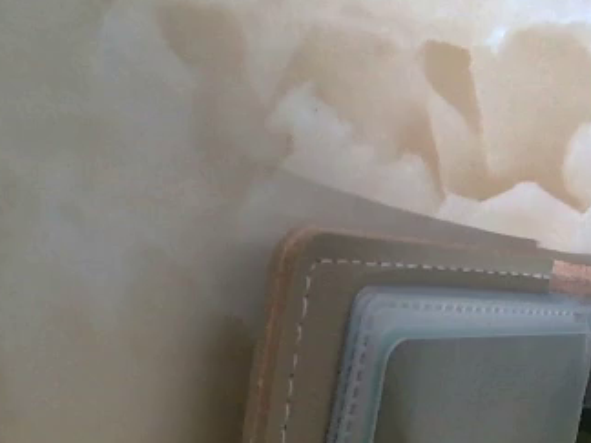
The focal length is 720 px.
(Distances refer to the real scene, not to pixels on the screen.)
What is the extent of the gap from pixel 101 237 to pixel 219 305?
1.6 cm

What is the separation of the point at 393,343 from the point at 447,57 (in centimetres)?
4.0

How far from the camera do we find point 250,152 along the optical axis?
0.084 meters

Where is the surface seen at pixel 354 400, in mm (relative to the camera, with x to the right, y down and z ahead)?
(7, 21, 83)

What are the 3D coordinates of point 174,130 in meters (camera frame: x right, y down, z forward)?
(-0.013, -0.009, 0.078)

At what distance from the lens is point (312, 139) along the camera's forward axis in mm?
88

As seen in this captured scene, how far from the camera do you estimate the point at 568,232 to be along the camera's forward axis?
0.120m

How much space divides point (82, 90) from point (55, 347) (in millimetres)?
26

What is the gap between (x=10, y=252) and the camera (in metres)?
0.071

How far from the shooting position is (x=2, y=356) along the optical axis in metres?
0.071

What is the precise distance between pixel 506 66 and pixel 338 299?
47 millimetres

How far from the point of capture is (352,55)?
9.0cm

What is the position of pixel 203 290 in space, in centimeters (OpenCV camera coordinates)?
(-1.0, 0.8, 8.3)

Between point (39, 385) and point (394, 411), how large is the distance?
0.136ft

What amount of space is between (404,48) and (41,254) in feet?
0.169

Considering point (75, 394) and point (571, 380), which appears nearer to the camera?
point (75, 394)

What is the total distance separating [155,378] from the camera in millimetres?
81

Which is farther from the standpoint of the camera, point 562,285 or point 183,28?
point 562,285

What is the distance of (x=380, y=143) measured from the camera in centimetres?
9.4

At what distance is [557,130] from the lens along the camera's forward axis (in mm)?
114

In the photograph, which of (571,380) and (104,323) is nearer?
(104,323)
